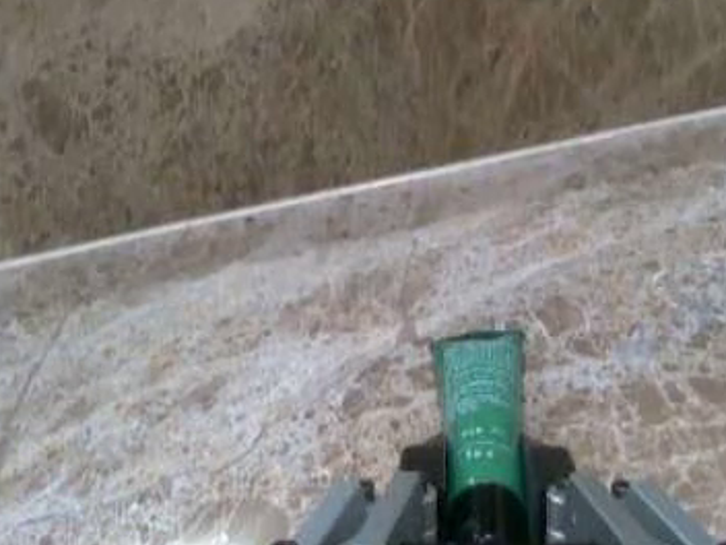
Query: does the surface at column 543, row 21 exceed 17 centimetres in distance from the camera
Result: yes
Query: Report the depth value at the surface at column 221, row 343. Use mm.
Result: Maybe 301 millimetres.
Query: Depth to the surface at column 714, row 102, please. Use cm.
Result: About 38.4 centimetres from the camera.
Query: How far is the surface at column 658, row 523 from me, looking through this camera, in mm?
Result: I'd say 141 millimetres.
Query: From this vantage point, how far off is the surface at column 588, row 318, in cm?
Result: About 27.2 centimetres from the camera.
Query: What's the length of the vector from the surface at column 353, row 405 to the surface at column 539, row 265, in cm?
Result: Around 10.4 centimetres, point to point.
